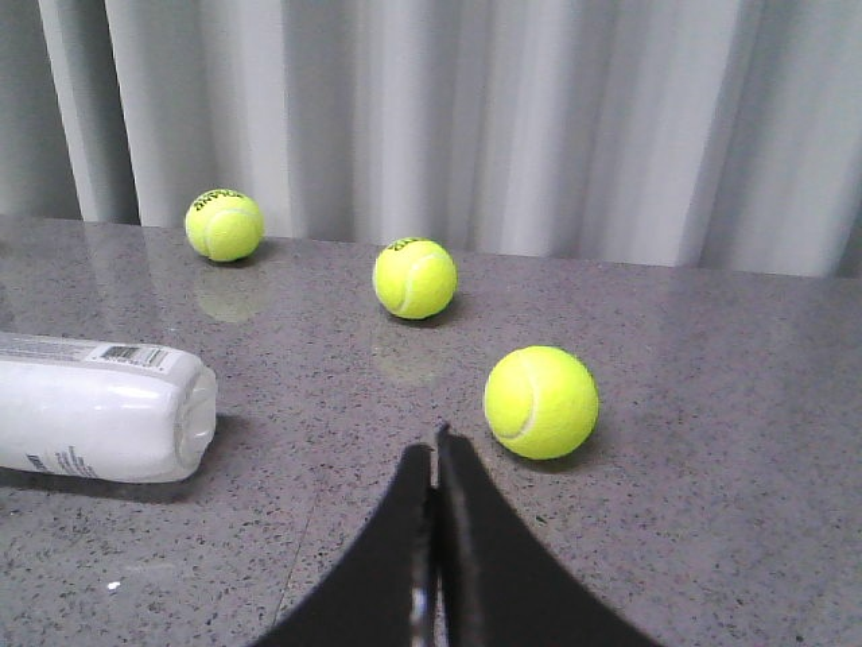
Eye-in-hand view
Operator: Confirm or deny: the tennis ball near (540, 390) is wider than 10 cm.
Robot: No.
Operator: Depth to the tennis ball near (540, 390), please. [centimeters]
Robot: 36.8 cm.
